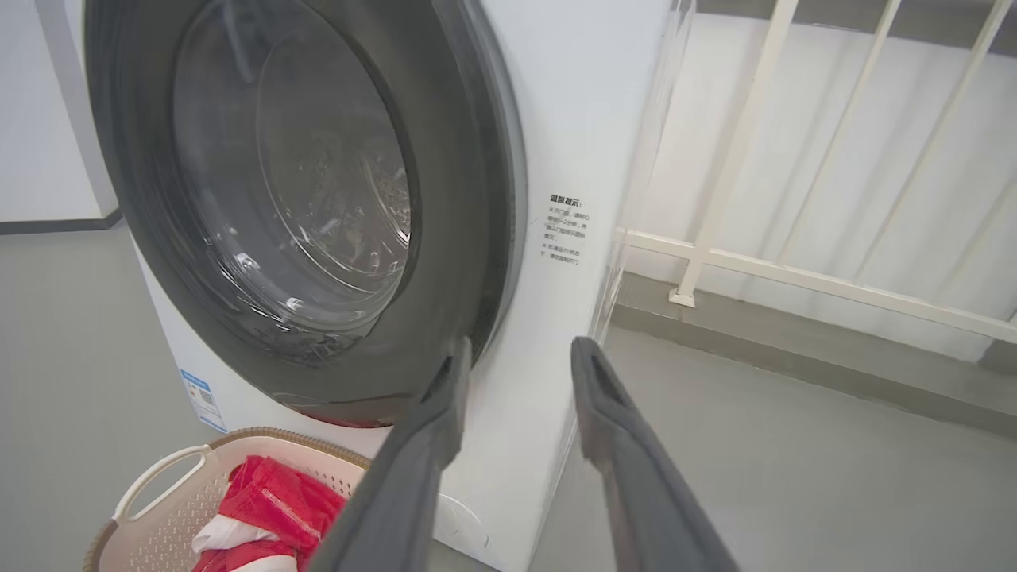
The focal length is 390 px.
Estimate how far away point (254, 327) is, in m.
0.439
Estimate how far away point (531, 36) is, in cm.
23.9
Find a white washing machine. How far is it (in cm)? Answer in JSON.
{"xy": [369, 148], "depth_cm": 34.6}
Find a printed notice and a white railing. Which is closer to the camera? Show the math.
Printed notice: at (562, 243), depth ≈ 28.6 cm
White railing: at (697, 251), depth ≈ 109.7 cm
Depths: 28.6 < 109.7
Answer: printed notice
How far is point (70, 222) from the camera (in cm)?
135.5
